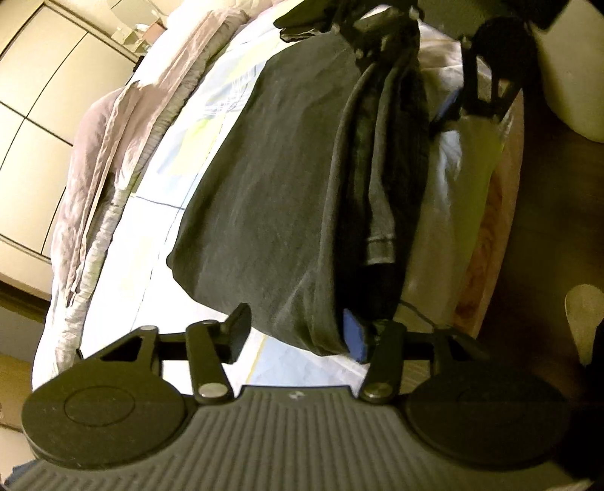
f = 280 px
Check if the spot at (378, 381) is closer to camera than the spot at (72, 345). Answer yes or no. Yes
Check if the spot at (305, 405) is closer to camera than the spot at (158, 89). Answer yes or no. Yes
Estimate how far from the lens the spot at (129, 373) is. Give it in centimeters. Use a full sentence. The scene depth at the spot at (129, 373) is 6.2 cm.
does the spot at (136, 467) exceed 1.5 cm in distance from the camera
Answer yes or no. Yes
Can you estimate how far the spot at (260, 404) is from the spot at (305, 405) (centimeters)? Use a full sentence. The spot at (305, 405) and the spot at (260, 404) are 1.1 cm apart.
